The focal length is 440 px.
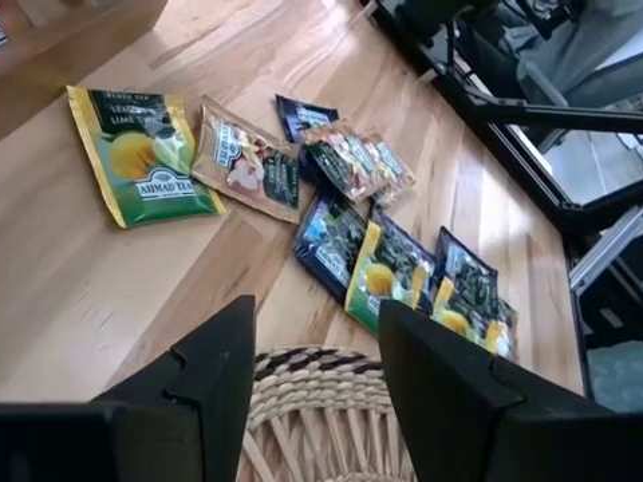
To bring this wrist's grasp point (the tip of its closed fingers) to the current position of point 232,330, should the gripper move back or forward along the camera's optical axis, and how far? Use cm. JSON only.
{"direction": "back", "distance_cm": 2.8}

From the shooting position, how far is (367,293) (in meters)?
0.282

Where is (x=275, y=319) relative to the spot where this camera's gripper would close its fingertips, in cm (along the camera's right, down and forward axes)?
(-2.7, 2.2, 12.2)

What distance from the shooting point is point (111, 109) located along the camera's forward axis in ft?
0.689

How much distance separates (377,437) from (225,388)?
19.3 centimetres

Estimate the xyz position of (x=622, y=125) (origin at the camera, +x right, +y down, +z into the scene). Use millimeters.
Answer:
(355, -138, 542)

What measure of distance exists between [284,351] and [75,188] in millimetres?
125

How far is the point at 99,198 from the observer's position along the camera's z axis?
0.192m

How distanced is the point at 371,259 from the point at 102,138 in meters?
0.181

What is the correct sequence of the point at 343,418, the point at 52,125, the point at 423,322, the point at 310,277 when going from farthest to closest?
1. the point at 310,277
2. the point at 343,418
3. the point at 52,125
4. the point at 423,322

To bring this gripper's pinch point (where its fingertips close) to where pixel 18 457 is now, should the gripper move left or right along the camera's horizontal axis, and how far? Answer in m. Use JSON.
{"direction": "left", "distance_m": 0.025}

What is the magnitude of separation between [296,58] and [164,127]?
7.02 inches

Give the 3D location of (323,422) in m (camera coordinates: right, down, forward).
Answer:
(0.001, 0.091, 0.217)

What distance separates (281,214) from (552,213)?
51.1cm

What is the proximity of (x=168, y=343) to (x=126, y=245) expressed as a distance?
1.90 inches

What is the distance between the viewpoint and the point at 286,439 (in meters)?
0.197

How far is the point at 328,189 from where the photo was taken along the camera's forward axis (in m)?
0.309

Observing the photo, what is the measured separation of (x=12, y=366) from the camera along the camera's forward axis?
0.143m

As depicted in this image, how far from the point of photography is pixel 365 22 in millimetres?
506

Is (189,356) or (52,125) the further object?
(52,125)

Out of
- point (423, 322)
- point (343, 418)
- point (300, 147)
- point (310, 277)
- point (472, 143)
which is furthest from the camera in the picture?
point (472, 143)

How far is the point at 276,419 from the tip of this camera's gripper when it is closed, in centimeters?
11.0

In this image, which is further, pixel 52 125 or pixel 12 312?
pixel 52 125

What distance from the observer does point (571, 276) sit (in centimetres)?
58.9

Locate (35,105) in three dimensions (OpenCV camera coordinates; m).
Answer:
(-0.126, -0.060, 0.180)

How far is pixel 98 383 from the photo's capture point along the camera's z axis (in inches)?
6.27

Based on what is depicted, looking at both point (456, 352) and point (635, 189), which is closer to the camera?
point (456, 352)
